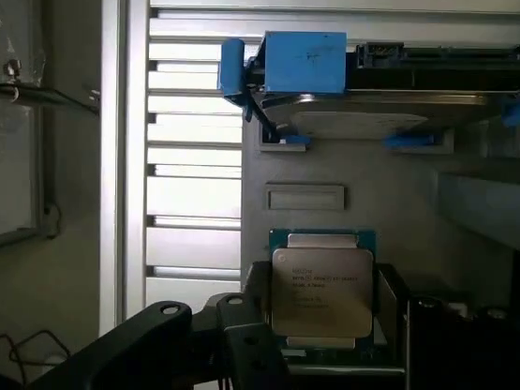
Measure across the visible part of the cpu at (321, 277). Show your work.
Actual size ≈ 4.4 cm
Opposite edges: (320, 346), (322, 231)
Apparent size = √((322 − 320)² + (346 − 231)²) = 115 px
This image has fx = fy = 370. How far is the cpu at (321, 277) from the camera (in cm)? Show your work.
Distance = focal length × actual size ÷ apparent size = 370 × 4.4 ÷ 115 = 14.2 cm
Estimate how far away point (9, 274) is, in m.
1.161
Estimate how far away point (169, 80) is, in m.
0.282
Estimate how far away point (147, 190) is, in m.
0.288
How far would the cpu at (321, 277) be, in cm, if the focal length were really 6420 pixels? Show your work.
Distance = focal length × actual size ÷ apparent size = 6420 × 4.4 ÷ 115 = 245.6 cm
